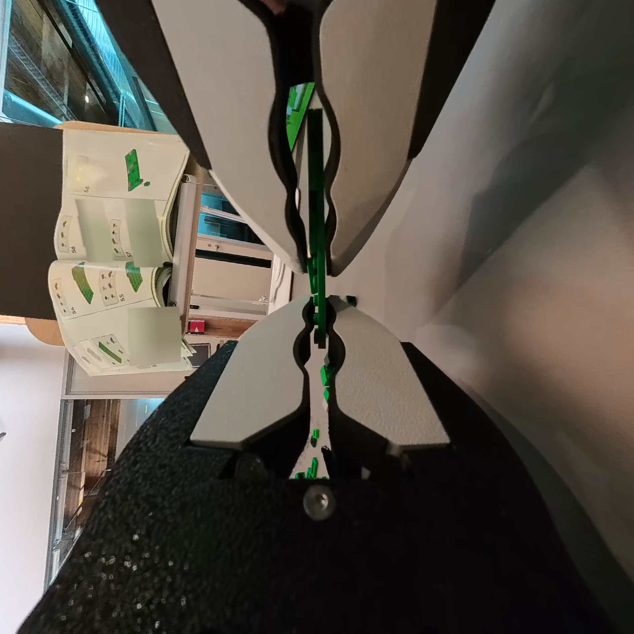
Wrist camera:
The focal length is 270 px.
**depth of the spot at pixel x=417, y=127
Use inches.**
3.0 inches

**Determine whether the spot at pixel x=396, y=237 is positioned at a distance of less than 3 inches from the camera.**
no

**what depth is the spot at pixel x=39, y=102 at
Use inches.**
124.6 inches

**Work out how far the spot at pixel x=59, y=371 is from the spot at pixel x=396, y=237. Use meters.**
4.307 meters

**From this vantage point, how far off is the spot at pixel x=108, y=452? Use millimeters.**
3483 millimeters

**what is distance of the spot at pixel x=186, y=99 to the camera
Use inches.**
2.9 inches

